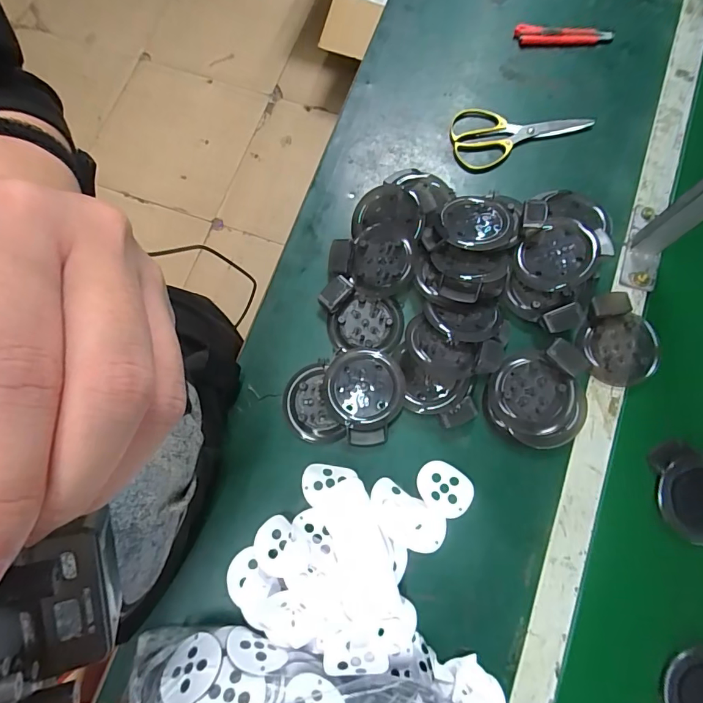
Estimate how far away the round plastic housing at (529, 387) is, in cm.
46.9
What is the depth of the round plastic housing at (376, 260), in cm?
52.8
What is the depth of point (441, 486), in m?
0.468
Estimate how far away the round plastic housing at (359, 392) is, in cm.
49.2
